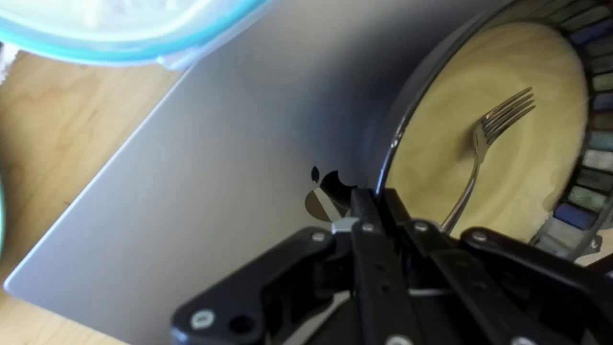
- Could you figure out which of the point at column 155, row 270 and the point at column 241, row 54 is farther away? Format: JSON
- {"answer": "point at column 155, row 270"}
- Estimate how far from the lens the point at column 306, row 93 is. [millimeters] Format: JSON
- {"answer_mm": 220}
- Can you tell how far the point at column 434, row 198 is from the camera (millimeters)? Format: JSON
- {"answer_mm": 233}
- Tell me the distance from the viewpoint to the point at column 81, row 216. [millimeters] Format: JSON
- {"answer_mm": 212}
